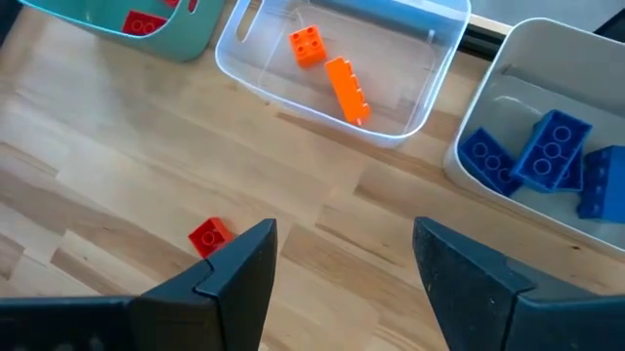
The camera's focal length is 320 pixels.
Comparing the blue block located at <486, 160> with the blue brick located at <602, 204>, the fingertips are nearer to the blue block.
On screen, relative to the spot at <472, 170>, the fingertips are lower.
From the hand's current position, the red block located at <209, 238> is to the left.
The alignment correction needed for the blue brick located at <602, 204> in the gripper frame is 23.0 centimetres to the right and 6.0 centimetres down.
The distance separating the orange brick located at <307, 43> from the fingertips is 27.7 centimetres.
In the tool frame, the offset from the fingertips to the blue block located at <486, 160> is 14.5 centimetres to the right, 3.3 centimetres down and 18.4 centimetres forward.
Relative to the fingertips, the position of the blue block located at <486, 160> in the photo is higher.
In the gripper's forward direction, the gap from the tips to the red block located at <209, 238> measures 19.1 centimetres.
